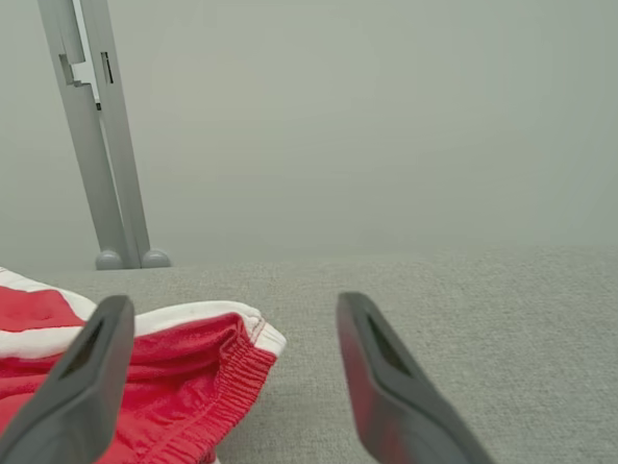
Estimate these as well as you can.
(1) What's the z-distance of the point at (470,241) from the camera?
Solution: approximately 0.726 m
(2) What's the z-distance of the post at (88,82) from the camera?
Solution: approximately 0.603 m
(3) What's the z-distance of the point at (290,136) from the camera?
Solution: approximately 0.645 m
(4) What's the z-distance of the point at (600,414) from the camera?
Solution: approximately 0.256 m
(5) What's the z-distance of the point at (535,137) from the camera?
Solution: approximately 0.674 m
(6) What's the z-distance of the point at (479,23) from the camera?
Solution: approximately 0.614 m
